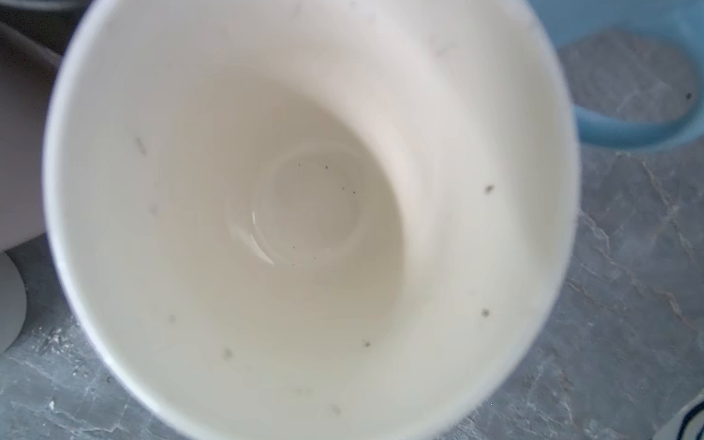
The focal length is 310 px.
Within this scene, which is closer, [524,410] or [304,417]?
[304,417]

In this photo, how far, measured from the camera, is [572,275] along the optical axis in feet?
0.66

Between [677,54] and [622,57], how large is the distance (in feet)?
0.10

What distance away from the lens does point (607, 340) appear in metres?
0.21

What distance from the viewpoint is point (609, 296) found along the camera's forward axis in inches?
8.22

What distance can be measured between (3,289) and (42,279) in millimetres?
17

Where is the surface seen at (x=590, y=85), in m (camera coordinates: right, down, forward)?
(0.124, -0.066, 0.190)

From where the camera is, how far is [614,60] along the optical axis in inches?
7.52

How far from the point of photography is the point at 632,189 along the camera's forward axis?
0.20 meters

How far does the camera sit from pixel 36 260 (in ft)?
0.44

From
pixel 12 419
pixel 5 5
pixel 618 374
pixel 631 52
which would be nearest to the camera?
pixel 5 5

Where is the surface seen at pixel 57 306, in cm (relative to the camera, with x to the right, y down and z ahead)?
(-15.1, 4.2, 13.7)

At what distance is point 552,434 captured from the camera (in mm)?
212

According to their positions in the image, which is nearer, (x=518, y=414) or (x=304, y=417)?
(x=304, y=417)

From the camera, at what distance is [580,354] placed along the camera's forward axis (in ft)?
0.69

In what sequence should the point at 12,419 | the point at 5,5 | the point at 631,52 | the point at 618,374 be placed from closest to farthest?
the point at 5,5, the point at 12,419, the point at 631,52, the point at 618,374

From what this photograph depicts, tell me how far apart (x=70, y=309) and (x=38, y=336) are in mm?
22

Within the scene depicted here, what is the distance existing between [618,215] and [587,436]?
13.3cm

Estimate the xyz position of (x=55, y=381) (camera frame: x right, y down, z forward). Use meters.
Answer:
(-0.157, 0.080, 0.140)

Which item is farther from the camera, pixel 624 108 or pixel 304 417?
pixel 624 108

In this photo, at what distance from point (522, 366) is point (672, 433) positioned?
0.594 ft

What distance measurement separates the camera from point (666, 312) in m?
0.22

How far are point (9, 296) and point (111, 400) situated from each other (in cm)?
7.1
